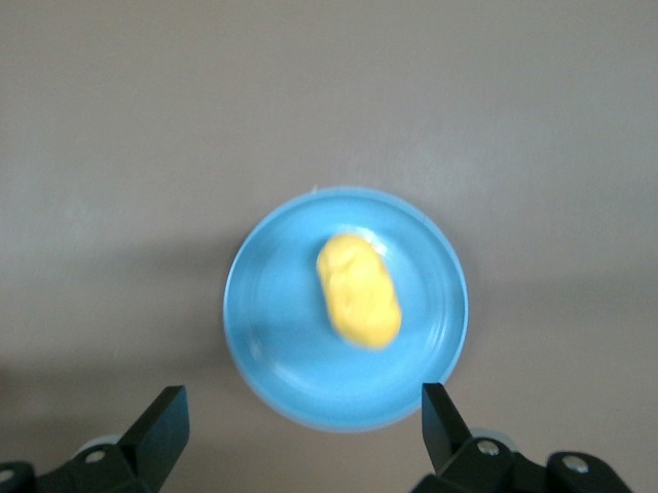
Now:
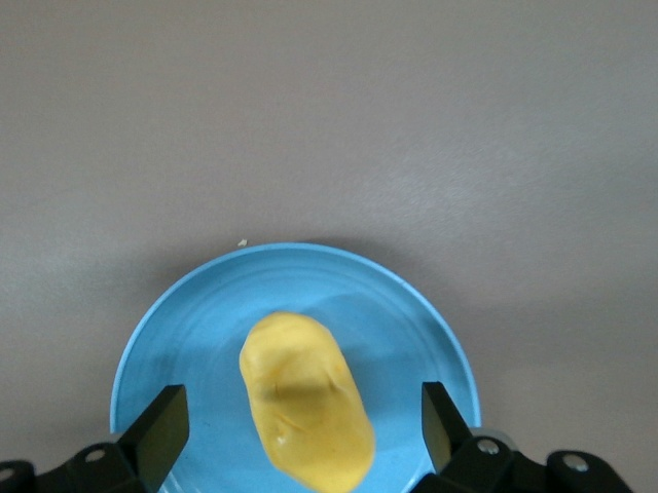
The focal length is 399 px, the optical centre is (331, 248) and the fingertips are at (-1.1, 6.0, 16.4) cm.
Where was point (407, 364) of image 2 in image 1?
[423, 277]
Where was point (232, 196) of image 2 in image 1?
[308, 154]
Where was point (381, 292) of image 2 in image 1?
[410, 229]
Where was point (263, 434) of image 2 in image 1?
[334, 305]
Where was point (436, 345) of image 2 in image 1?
[443, 267]
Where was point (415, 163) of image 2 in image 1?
[436, 141]
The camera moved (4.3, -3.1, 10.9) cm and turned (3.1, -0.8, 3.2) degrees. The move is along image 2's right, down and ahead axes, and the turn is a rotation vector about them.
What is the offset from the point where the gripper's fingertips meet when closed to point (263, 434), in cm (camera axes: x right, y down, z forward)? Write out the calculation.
Same point in image 1: (334, 305)
Lens distortion: small
Without the rotation = (334, 305) rotated by (-3.1, 0.8, -3.2) degrees = (343, 327)
Shift in y = 327 - 434 = -107 px
Pixels from centre = 327 - 248 = 79 px
Depth = (focal length × move down - pixels from centre × move ahead) / shift = (399 × (-3.1) - 79 × 10.9) / (-107) = (-1236.9 - 861.1) / (-107) = -2098 / (-107) = 19.6 cm
Right of the camera ≈ -3.4 cm
Down from the camera ≈ 9.3 cm
From the fingertips = (right, down, depth) - fingertips = (-3.4, 9.3, 19.6) - (-1.1, 6.0, 16.4) = (-2.3, 3.3, 3.2) cm
Between the fingers? no
